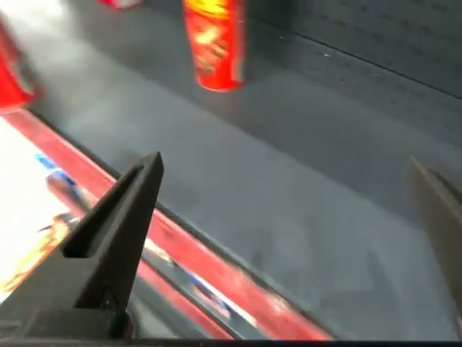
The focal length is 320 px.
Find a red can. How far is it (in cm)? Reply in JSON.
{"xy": [214, 15], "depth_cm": 37.0}
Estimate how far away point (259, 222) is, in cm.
32.6
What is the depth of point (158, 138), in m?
0.391
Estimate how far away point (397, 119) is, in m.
0.420
